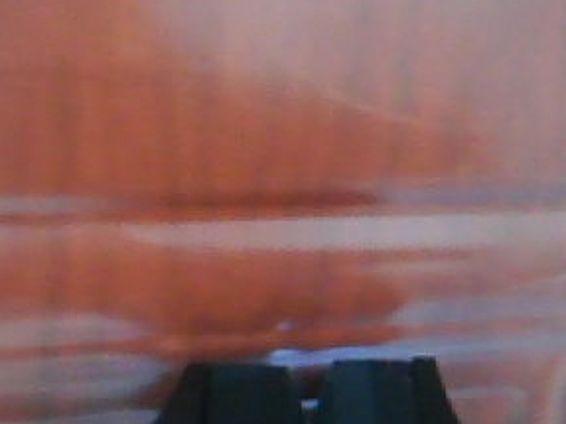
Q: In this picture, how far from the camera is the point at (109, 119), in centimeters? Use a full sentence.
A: The camera is separated from the point at (109, 119) by 10.7 centimetres.
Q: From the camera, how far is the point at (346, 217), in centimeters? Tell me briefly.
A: The scene depth at the point at (346, 217) is 11.6 centimetres.
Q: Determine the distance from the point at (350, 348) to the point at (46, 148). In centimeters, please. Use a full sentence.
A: The 3D distance between the point at (350, 348) and the point at (46, 148) comes to 4.3 centimetres.
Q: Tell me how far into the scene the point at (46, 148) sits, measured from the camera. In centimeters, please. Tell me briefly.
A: The point at (46, 148) sits 10.8 centimetres from the camera.
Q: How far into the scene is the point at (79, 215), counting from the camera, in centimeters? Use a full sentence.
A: From the viewpoint of this photo, the point at (79, 215) is 11.1 centimetres away.
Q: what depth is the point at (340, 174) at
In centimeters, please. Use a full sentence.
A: In camera coordinates, the point at (340, 174) has a depth of 11.4 centimetres.
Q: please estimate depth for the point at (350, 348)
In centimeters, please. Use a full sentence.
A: The range from the camera to the point at (350, 348) is 12.0 centimetres.
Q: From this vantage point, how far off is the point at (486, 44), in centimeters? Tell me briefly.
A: The depth of the point at (486, 44) is 11.1 centimetres.
